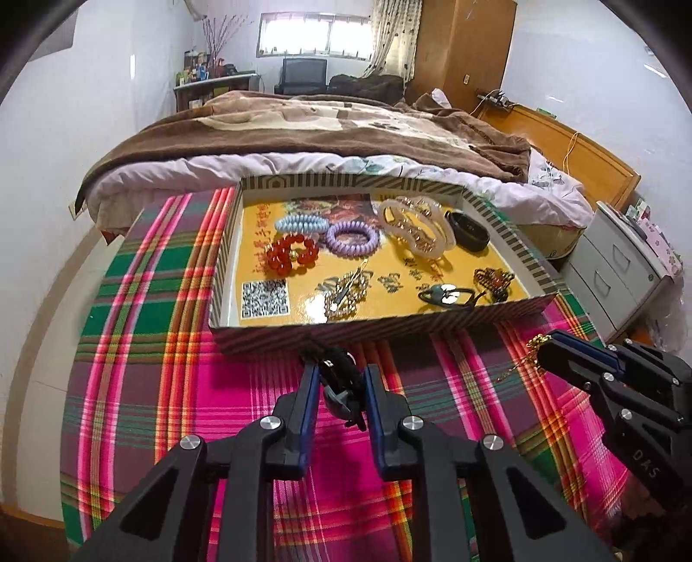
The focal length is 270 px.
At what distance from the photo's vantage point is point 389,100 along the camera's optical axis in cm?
188.7

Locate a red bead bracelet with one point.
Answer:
[290,255]

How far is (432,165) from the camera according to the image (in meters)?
0.687

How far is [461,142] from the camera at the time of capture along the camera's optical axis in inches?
42.15

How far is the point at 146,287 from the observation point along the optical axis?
0.204 metres

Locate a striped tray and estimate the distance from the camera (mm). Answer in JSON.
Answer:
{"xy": [346, 335], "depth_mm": 178}

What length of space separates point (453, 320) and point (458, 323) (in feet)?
0.037

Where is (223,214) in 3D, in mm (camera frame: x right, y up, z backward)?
(-148, 108, -293)

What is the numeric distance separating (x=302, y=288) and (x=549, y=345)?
0.188 metres

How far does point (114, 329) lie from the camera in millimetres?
170

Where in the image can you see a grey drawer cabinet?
[623, 276]

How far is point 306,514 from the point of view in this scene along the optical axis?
4.48 inches

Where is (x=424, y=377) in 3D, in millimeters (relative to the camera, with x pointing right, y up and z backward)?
(60, -55, -183)

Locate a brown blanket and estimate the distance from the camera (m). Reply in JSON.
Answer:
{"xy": [302, 129], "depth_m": 0.753}

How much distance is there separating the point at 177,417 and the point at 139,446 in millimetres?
39

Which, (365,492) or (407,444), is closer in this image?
(407,444)

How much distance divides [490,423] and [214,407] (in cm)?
19.4

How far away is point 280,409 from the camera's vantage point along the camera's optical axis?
0.298ft

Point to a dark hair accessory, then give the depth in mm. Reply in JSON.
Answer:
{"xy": [341, 382], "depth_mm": 126}

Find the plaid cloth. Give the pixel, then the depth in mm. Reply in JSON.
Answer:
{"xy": [172, 389], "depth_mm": 150}

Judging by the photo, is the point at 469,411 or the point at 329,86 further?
the point at 329,86

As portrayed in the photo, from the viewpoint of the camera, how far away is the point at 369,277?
0.238 m

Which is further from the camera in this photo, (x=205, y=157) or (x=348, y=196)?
(x=205, y=157)
